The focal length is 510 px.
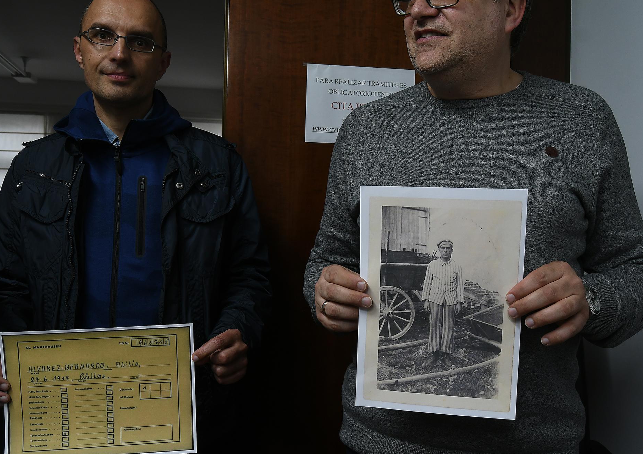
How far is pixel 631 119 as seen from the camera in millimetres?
1572

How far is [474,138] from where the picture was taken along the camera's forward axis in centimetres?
100

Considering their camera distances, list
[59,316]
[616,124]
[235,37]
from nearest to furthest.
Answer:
[616,124]
[59,316]
[235,37]

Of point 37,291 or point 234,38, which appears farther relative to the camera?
point 234,38

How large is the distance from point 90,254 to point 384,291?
2.79 feet

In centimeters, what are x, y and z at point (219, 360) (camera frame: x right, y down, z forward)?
(-25, 32, 124)

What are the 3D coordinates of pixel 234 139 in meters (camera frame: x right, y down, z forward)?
(-0.30, -0.31, 1.78)

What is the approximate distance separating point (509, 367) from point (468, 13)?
2.20 feet

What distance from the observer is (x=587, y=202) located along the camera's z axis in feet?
3.12

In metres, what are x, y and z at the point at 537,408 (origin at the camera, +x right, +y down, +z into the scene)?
(0.40, 0.33, 0.94)

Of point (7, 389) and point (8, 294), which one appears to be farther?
point (8, 294)

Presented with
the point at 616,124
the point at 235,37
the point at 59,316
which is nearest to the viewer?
the point at 616,124

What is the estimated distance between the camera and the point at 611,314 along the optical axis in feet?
2.88

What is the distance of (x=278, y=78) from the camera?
1.79m

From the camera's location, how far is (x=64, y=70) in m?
8.25

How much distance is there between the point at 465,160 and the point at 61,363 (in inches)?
37.2

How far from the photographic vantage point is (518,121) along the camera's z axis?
101cm

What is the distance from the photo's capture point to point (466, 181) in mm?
964

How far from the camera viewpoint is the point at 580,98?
40.7 inches

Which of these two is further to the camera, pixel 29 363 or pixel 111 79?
pixel 111 79

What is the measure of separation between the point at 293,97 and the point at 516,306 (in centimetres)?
121

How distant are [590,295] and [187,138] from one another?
1118 mm

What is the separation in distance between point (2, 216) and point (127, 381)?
2.08 ft
